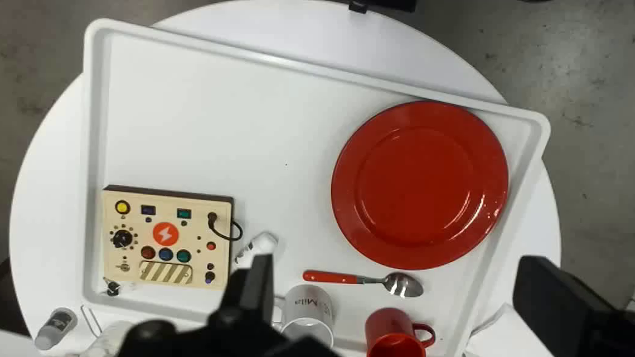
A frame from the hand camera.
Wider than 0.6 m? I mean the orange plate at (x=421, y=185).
No
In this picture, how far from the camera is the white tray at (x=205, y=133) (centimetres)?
65.2 cm
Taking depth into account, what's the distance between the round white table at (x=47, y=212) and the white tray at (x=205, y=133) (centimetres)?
29.2 cm
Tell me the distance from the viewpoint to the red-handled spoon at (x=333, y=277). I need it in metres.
0.724 m
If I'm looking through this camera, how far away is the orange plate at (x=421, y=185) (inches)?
26.1 in
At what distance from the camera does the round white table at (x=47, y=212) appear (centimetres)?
70.5 cm
